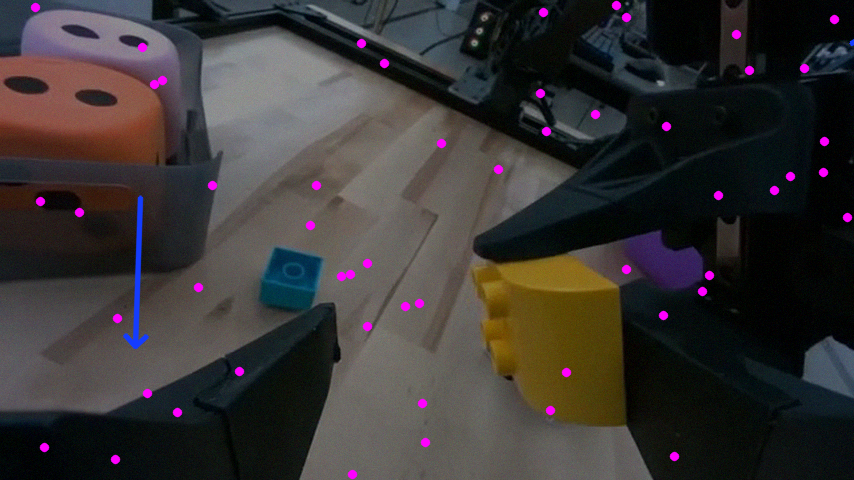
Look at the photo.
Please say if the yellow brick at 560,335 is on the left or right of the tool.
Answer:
Looks like right.
